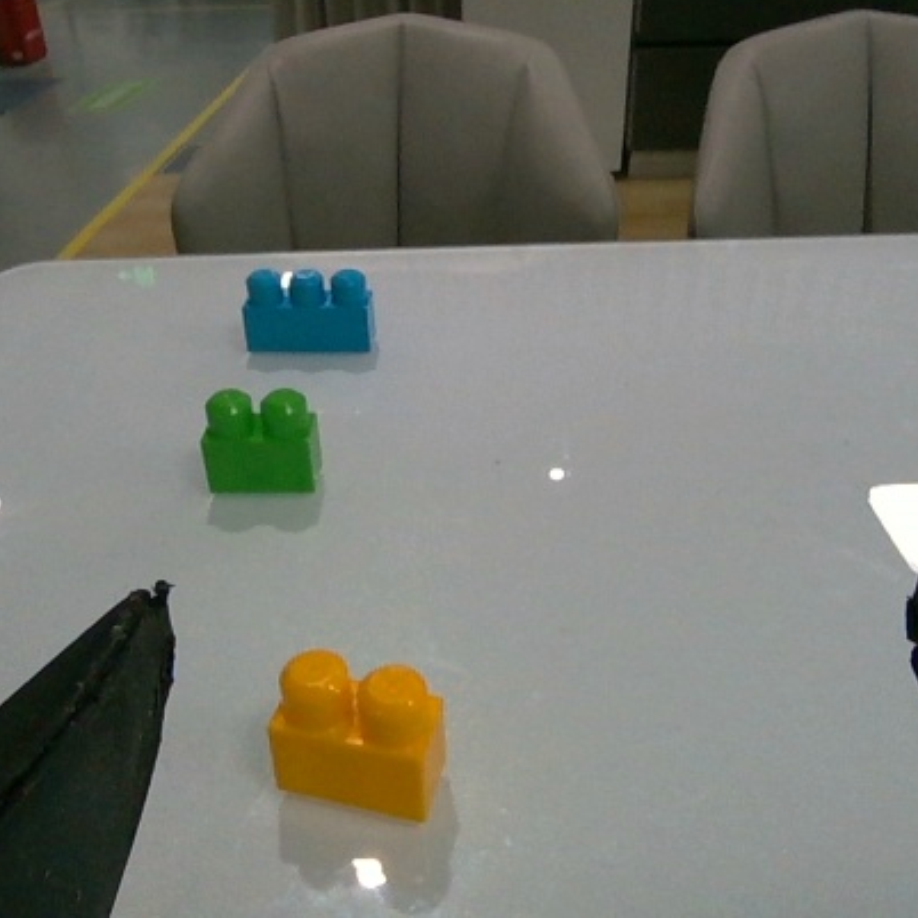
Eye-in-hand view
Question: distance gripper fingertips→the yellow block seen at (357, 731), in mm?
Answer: approx 279 mm

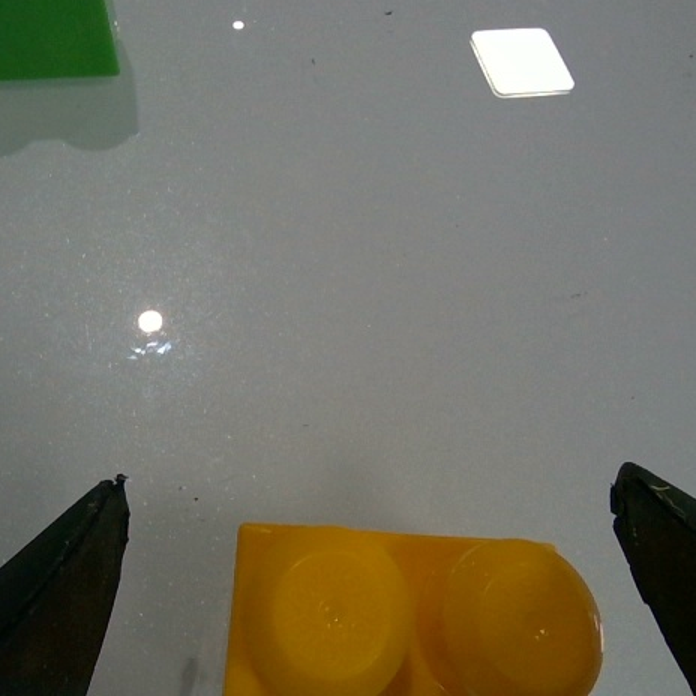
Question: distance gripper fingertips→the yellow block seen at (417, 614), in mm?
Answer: approx 26 mm

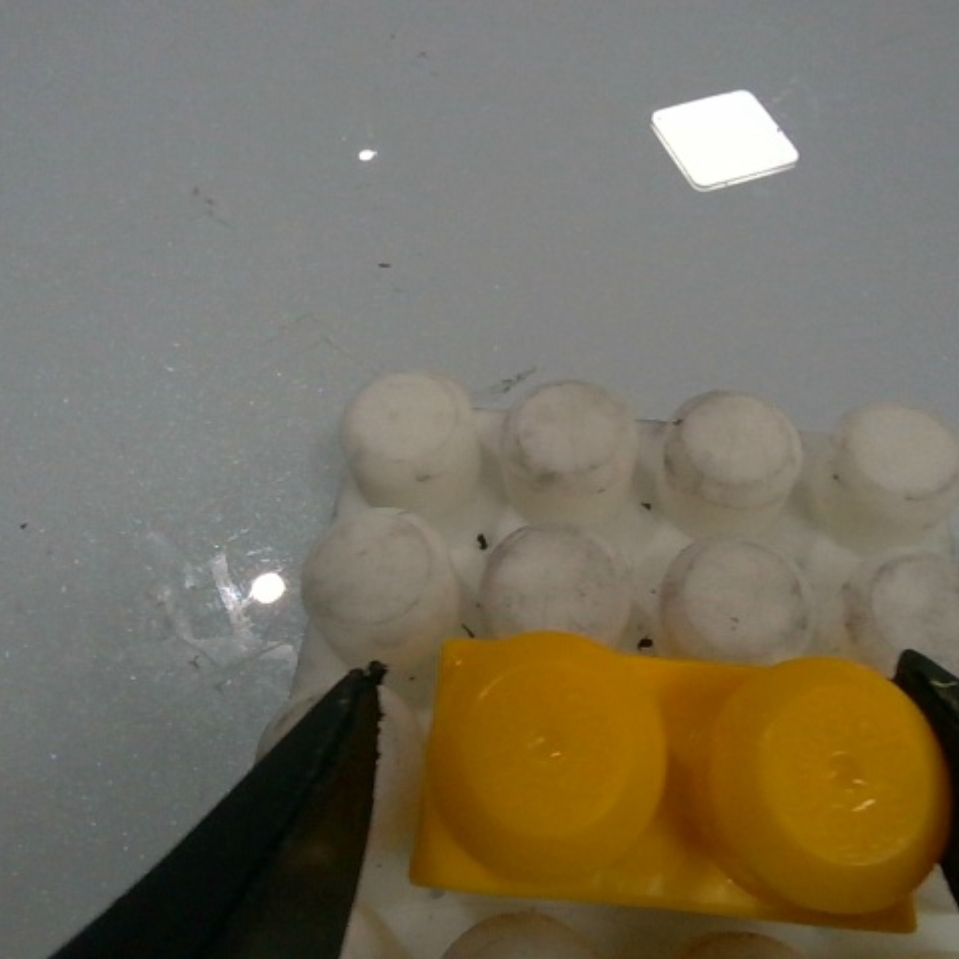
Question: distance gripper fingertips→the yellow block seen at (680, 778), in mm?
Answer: approx 17 mm

